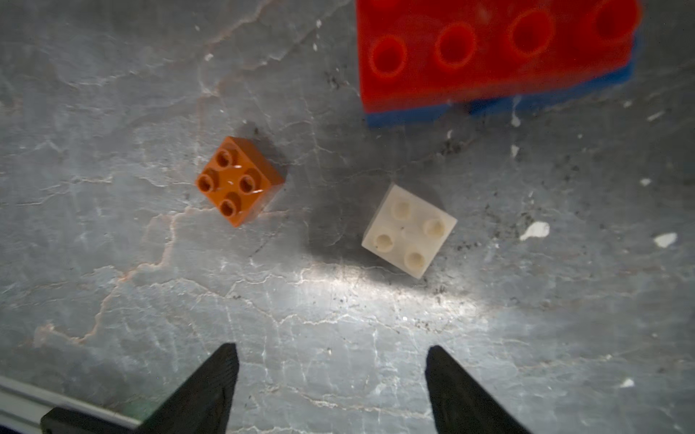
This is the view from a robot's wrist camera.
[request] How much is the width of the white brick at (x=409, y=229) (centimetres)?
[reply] 3.2
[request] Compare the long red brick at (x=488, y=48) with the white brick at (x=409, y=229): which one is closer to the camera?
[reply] long red brick
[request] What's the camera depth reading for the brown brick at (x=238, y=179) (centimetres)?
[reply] 11.8
